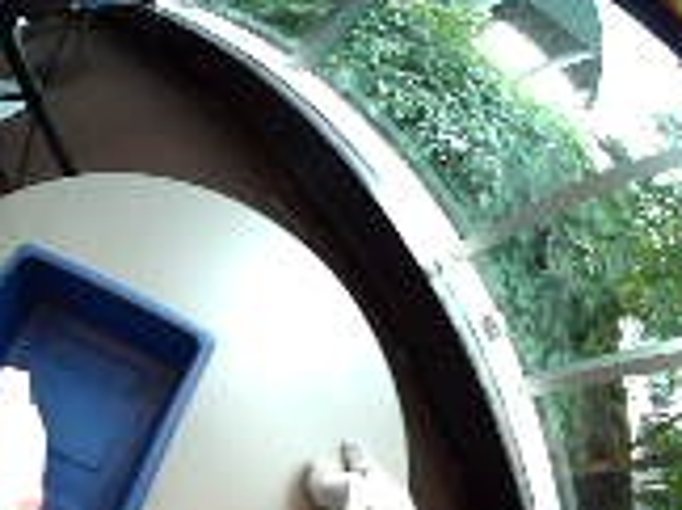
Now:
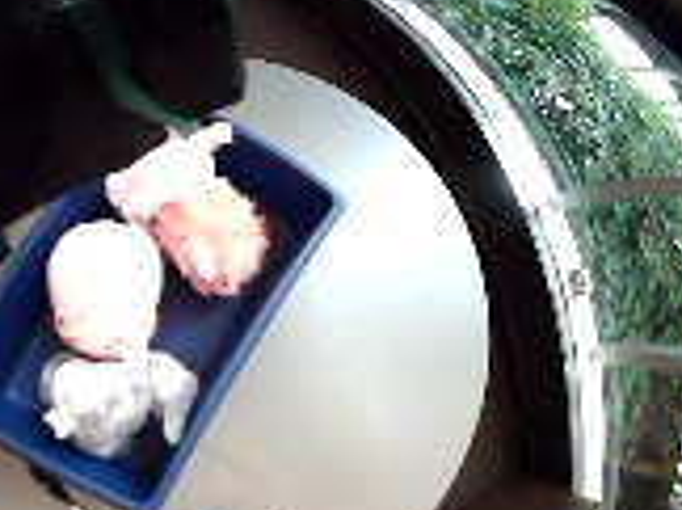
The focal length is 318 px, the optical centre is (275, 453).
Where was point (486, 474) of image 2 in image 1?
out of view
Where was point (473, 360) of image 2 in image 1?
[389, 450]
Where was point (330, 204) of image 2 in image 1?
[197, 345]
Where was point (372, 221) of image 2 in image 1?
[254, 332]
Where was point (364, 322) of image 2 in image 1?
[264, 446]
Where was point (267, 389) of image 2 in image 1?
out of view
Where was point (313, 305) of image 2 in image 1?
[206, 433]
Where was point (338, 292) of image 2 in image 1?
[232, 422]
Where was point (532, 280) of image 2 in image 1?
[444, 338]
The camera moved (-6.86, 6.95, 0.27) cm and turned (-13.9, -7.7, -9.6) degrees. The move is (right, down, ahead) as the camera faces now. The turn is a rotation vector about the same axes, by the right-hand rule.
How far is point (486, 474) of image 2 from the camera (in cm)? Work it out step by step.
In image 1: out of view, so can't triangulate
Depth ≈ 110.2 cm
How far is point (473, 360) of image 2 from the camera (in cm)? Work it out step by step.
In image 1: (389, 450)
Lens distortion: too large to triangulate
Depth ≈ 46.9 cm
